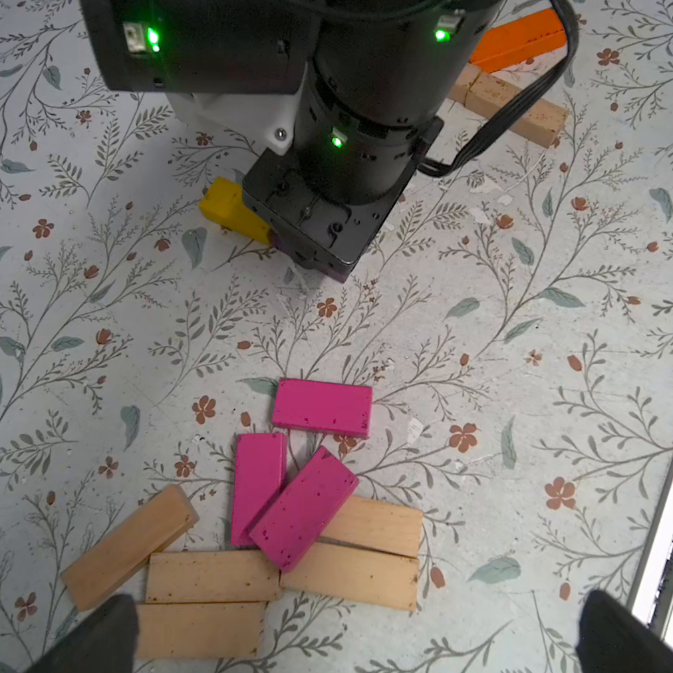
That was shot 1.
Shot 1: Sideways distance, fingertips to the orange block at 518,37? 134 millimeters to the right
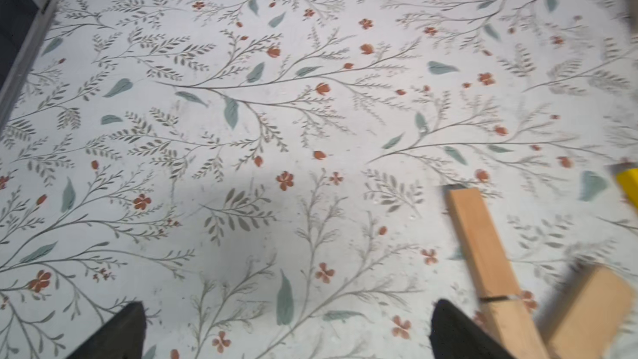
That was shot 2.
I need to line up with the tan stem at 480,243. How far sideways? 145 millimeters to the right
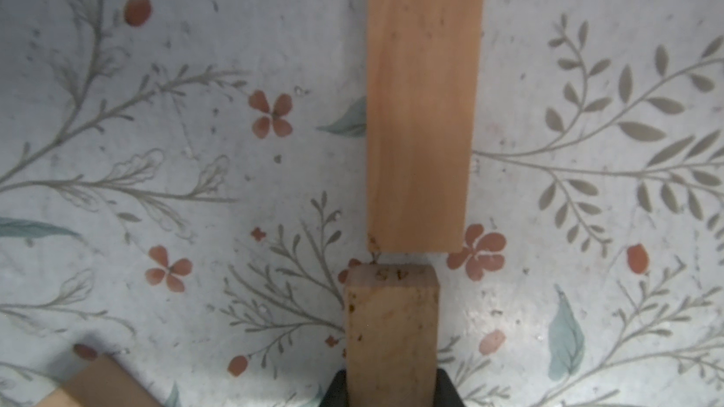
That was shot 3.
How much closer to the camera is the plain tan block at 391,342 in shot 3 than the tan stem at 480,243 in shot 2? 137 millimeters
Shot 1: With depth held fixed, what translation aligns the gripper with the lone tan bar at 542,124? 142 millimeters to the right and 84 millimeters up
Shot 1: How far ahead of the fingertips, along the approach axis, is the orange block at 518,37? 374 millimeters
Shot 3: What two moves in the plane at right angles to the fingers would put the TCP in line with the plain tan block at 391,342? 1 millimeter to the right and 24 millimeters up
